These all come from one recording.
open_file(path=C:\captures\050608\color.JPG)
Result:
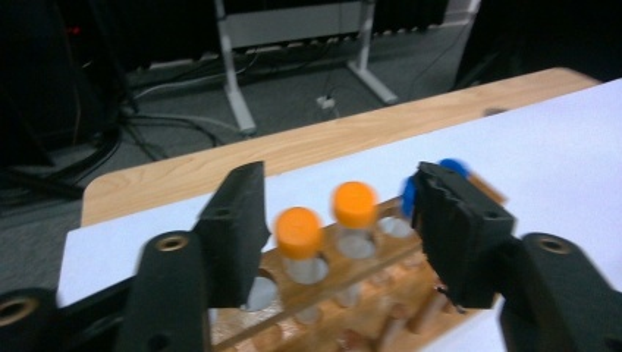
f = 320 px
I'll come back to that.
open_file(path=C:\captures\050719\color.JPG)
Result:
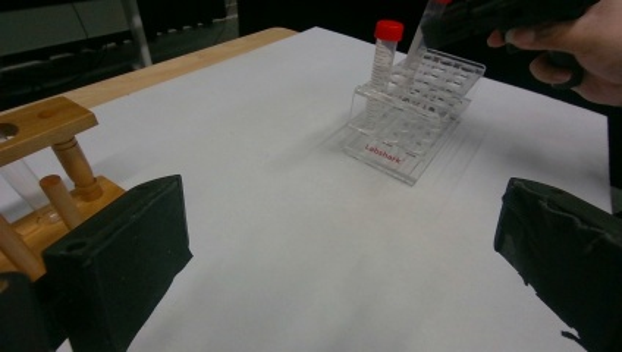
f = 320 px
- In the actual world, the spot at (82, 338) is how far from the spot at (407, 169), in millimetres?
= 279
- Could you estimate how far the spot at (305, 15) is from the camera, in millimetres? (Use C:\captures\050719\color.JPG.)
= 1315
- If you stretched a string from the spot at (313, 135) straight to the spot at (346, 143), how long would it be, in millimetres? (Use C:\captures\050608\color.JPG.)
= 46
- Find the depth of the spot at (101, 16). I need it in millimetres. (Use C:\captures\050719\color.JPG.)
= 1444
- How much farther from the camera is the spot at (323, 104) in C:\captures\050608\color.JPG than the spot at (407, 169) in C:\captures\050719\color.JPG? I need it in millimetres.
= 1249
